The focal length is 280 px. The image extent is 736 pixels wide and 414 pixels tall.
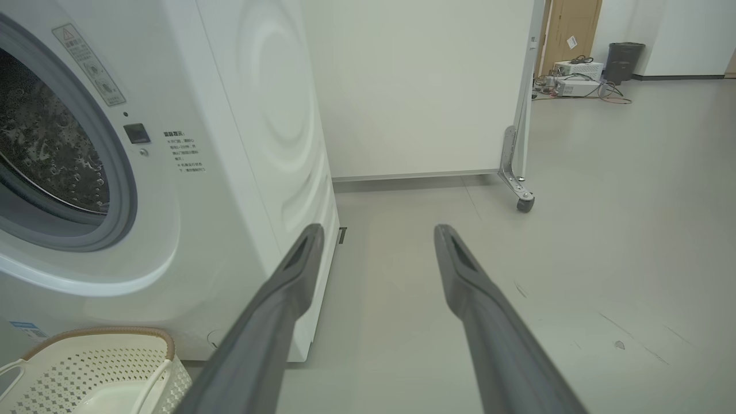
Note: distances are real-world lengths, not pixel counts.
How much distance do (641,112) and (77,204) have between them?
2.69 metres

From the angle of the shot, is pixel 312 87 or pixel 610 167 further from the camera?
pixel 610 167

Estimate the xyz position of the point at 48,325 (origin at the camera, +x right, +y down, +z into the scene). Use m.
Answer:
(-0.620, 0.188, 0.524)

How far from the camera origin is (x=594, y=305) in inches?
23.99

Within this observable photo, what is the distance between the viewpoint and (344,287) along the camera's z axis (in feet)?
2.46

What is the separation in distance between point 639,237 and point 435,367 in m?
0.72

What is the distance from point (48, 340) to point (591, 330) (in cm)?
104.7

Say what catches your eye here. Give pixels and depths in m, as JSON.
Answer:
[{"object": "caster wheel", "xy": [524, 203], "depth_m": 0.925}, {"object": "white panel", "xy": [426, 85], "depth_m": 0.905}]

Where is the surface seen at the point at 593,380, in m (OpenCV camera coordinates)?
(0.408, 0.270, 0.486)

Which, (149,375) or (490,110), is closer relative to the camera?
(149,375)

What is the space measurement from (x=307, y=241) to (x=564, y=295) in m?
0.74

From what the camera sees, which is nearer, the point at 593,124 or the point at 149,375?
the point at 149,375

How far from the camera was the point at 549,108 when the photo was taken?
198.8cm

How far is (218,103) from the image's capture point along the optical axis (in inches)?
11.84

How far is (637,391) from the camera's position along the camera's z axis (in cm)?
45.8

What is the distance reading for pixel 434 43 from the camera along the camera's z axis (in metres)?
0.83

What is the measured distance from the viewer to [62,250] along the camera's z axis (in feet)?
1.40

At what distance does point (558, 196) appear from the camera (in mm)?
997
